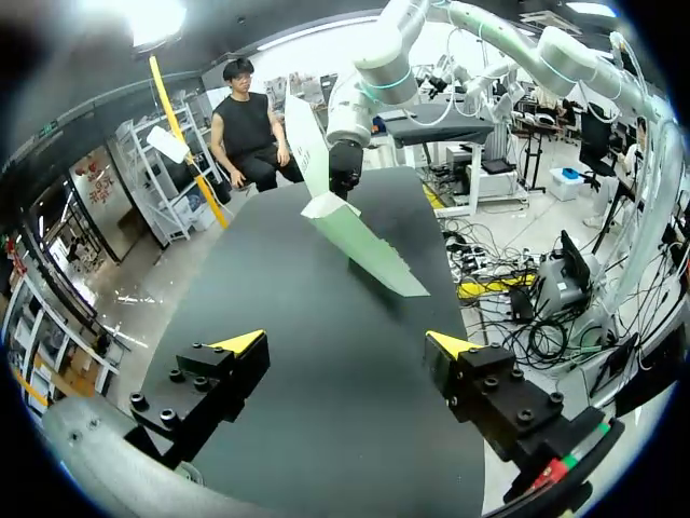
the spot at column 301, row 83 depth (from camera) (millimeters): 3692
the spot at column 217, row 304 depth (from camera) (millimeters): 466
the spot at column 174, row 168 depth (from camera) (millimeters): 2350
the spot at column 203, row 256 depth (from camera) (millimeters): 2159
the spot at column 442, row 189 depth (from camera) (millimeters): 1890
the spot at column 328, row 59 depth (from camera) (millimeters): 3300
